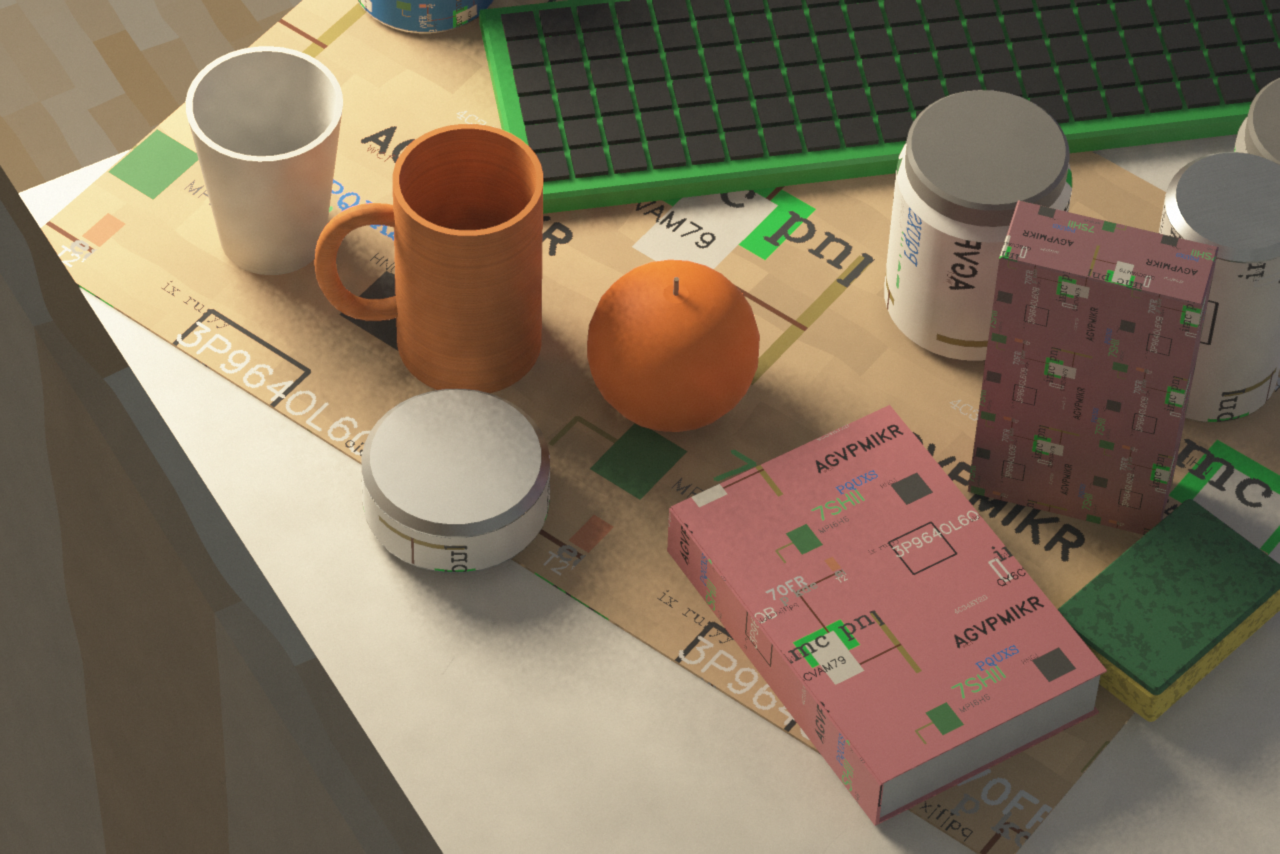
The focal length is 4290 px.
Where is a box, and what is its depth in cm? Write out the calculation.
Pixel: (1089, 367)
Edge pixels: (987, 349), (1190, 389)
Apparent size = sqrt((1190 - 987)^2 + (389 - 349)^2) = 207 px
Physical size: about 9.0 cm
Distance = focal length * physical size / apparent size = 4290 * 9.0 / 207 = 186.5 cm
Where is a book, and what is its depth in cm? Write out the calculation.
Pixel: (884, 613)
Edge pixels: (772, 459), (1000, 761)
Apparent size = sqrt((1000 - 772)^2 + (761 - 459)^2) = 378 px
Physical size: about 17.5 cm
Distance = focal length * physical size / apparent size = 4290 * 17.5 / 378 = 198.6 cm
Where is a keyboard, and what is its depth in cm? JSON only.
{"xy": [847, 82], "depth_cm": 210.0}
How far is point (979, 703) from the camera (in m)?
1.850
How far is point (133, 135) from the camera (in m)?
3.361
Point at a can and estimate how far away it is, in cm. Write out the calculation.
Pixel: (455, 480)
Edge pixels: (362, 481), (549, 481)
Apparent size = 549 - 362 = 187 px
Physical size: about 8.4 cm
Distance = focal length * physical size / apparent size = 4290 * 8.4 / 187 = 192.7 cm
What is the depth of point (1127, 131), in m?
2.090
